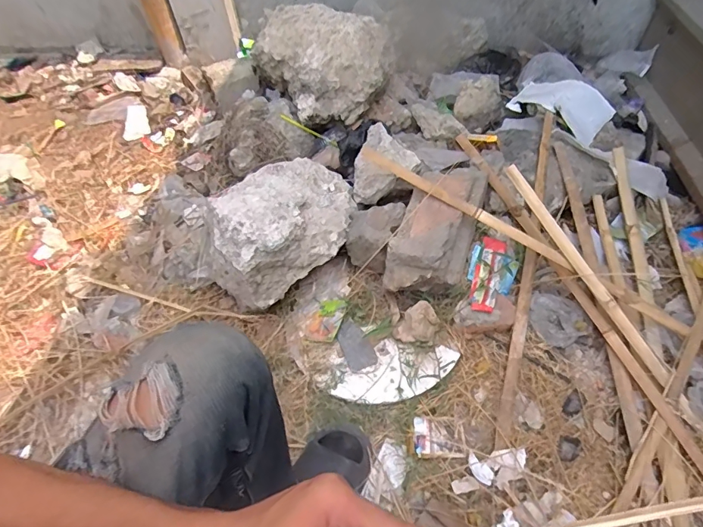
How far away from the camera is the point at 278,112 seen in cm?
116.8

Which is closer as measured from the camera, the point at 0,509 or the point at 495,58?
the point at 0,509

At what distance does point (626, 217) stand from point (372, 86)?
0.696 m

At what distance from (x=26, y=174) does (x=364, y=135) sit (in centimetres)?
86.5

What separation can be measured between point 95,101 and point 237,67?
1.423 ft

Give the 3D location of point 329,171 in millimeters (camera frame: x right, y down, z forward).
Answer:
(-49, -223, 1072)

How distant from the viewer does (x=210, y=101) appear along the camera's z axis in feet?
4.548

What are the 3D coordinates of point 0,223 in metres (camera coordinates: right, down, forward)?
(-0.826, -0.094, 1.122)

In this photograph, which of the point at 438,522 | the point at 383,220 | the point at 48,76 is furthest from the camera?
the point at 48,76

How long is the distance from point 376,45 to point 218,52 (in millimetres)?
671

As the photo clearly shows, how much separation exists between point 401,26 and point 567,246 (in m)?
0.884

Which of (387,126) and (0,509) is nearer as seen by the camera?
(0,509)

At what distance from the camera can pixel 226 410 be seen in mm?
375

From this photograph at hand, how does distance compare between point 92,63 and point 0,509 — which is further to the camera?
point 92,63

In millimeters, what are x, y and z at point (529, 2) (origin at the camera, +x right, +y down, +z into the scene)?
(548, -803, 1307)

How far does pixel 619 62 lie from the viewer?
132.4 cm

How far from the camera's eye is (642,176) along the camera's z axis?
1072 mm

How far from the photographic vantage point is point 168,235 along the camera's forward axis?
107.3 centimetres

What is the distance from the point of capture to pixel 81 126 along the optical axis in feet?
4.369

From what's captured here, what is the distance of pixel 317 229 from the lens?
3.035 ft

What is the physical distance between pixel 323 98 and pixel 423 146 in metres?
0.290

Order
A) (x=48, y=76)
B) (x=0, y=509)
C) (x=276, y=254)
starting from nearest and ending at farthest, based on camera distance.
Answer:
(x=0, y=509) → (x=276, y=254) → (x=48, y=76)

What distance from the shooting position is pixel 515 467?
2.421 feet
